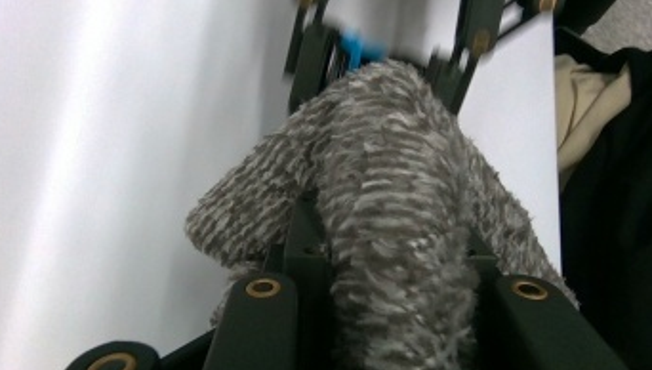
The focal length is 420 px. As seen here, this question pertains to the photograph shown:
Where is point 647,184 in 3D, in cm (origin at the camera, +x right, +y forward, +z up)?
(20.2, 25.4, 0.1)

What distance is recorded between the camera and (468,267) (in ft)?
0.237

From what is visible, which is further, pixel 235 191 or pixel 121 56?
pixel 121 56

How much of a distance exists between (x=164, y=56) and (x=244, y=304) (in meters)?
0.159

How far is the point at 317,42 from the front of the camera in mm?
139

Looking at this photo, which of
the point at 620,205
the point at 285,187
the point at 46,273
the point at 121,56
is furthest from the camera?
the point at 620,205

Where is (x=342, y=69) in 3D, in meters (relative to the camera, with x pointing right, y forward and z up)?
(0.006, 0.148, 0.041)

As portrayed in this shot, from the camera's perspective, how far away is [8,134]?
177 mm

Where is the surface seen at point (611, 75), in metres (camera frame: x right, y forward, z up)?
(0.247, 0.354, 0.095)

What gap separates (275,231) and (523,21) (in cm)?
10.4

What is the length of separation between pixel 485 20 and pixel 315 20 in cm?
5.4

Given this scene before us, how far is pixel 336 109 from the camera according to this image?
89mm

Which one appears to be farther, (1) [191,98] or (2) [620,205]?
(2) [620,205]

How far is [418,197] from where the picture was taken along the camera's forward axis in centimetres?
7.2

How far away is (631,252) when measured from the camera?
0.780ft

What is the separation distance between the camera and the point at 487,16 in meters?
0.130

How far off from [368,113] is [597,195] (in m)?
0.262

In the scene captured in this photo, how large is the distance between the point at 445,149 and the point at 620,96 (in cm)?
32.0

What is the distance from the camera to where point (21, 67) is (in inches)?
7.20

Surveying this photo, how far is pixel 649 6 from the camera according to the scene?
1083mm

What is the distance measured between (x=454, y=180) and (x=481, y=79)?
0.147 meters

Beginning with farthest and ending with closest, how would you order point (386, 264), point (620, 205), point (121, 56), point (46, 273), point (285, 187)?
point (620, 205), point (121, 56), point (46, 273), point (285, 187), point (386, 264)

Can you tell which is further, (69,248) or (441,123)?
(69,248)
